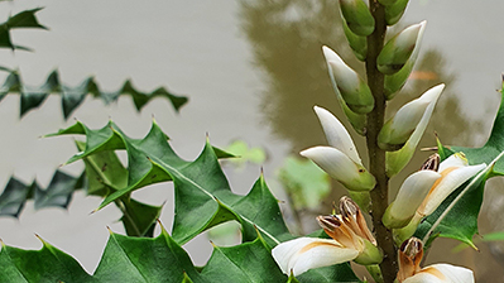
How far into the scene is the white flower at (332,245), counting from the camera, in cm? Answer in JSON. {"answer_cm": 26.9}
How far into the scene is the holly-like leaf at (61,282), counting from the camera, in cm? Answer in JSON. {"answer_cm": 27.0}
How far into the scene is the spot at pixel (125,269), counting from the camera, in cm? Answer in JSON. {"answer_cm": 28.0}
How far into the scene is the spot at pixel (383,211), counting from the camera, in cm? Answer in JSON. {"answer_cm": 26.8}
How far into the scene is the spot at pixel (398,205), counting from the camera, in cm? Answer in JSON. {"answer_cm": 27.0}
